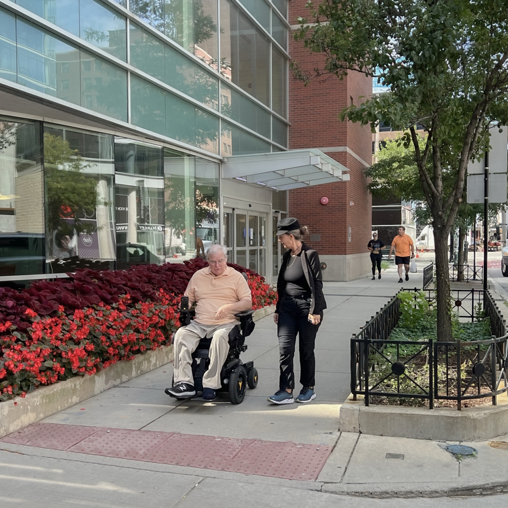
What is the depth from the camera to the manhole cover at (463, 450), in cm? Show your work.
Opposite edges: (446, 448), (476, 452)
True size parallel to the image plane: about 23.2 cm
Size in pixels = sqrt((476 - 446)^2 + (452 - 448)^2) = 30 px
Focal length: about 610 px
Depth = focal length * true size / size in pixels = 610 * 23.2 / 30 = 471.7 cm
